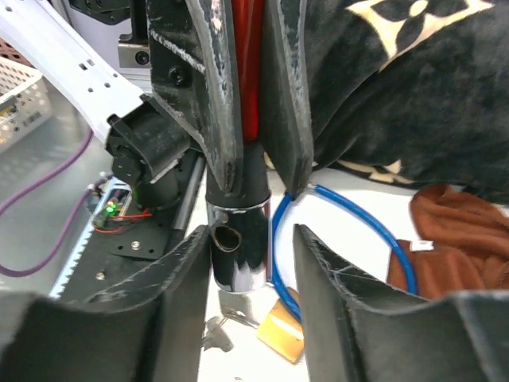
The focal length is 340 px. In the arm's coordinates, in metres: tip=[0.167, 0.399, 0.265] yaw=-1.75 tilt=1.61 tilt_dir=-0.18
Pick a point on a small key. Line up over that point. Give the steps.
Small key: pixel (215, 340)
Going straight down, the gripper lands at: (253, 230)
Error right in the picture ≈ -0.034 m
Error up in the picture ≈ 0.037 m (measured in the arm's xy plane; from this camera angle, the point appears below the landing spot)
Picture right, in the arm's axes = (cos(yaw), sin(yaw)) = (cos(-1.75), sin(-1.75)) = (-0.178, -0.984)
Picture up, in the arm's axes = (-sin(yaw), cos(yaw)) = (0.984, -0.178)
Move = error right × picture right + error up × picture up = -0.034 × (-0.178, -0.984) + 0.037 × (0.984, -0.178) = (0.042, 0.027) m
Goal = tip + move = (0.167, 0.399) + (0.042, 0.027) = (0.209, 0.426) m
Length of the move = √(0.042² + 0.027²) = 0.050 m
Lined up to begin with (within 0.02 m)? 0.050 ≥ 0.02, so no
